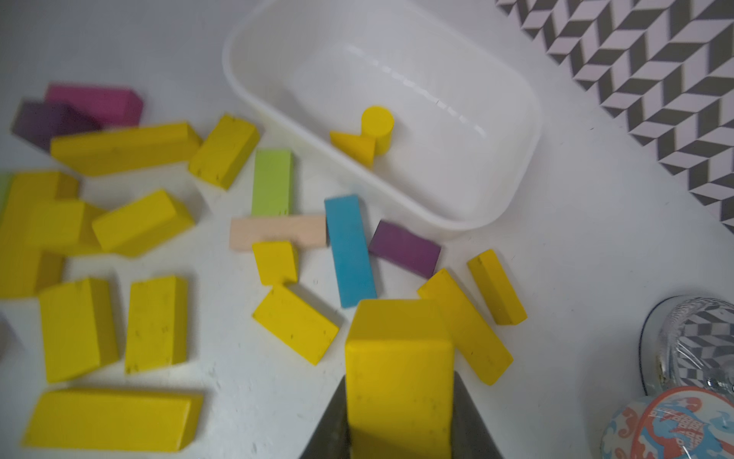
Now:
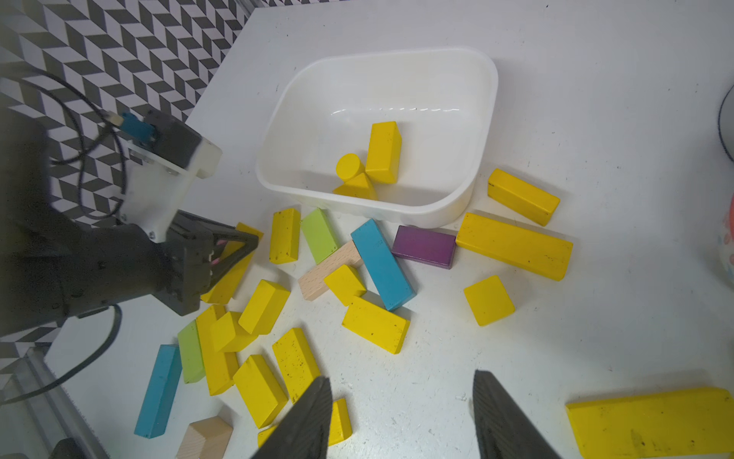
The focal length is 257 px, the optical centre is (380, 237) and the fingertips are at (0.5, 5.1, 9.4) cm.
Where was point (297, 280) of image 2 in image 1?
[215, 217]
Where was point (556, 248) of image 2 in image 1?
[499, 355]
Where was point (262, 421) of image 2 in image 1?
[59, 376]
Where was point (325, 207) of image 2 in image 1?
[297, 153]
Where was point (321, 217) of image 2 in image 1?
[287, 161]
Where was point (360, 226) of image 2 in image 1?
[339, 197]
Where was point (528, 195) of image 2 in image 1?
[503, 290]
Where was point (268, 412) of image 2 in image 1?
[77, 369]
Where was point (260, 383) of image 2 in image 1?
[84, 323]
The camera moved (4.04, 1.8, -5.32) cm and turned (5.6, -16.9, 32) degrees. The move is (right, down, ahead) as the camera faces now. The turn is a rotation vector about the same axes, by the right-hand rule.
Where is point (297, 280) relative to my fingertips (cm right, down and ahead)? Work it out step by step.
Same point in image 1: (215, 217)
Lens distortion: small
Corrected for the turn = (215, 217) rotated by (-5.6, 16.9, -32) degrees = (322, 303)
Shift in x = 322 - 297 = 25 px
Pixels from centre = 322 - 380 = -58 px
Depth = (focal length * move right - pixels from centre * move ahead) / shift = (257 * 4.04 - (-58) * (-5.32)) / 25 = (1038.28 - 308.56) / 25 = 729.72 / 25 = 29.2 cm
Right of the camera: about -9.5 cm
Down from the camera: about 4.6 cm
From the fingertips = (right, down, depth) - fingertips = (-9.5, 4.6, 29.2) - (0.5, 5.1, 9.4) = (-10.0, -0.5, 19.8) cm
Between the fingers? no
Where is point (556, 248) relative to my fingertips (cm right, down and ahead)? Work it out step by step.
Same point in image 1: (499, 355)
Lens distortion: small
Corrected for the turn = (499, 355) rotated by (-5.6, 16.9, -32) degrees = (687, 288)
Shift in x = 687 - 556 = 131 px
Pixels from centre = 687 - 380 = 307 px
Depth = (focal length * move right - pixels from centre * move ahead) / shift = (257 * 4.04 - 307 * (-5.32)) / 131 = (1038.28 - (-1633.24)) / 131 = 2671.52 / 131 = 20.4 cm
Right of the camera = (x - centre x) * depth / focal length = (556 - 380) * 20.4 / 257 = 14.0 cm
Down from the camera = (y - centre y) * depth / focal length = (248 - 237) * 20.4 / 257 = 0.9 cm
From the fingertips = (right, down, depth) - fingertips = (14.0, 0.9, 20.4) - (0.5, 5.1, 9.4) = (13.5, -4.2, 11.0) cm
Between the fingers? no
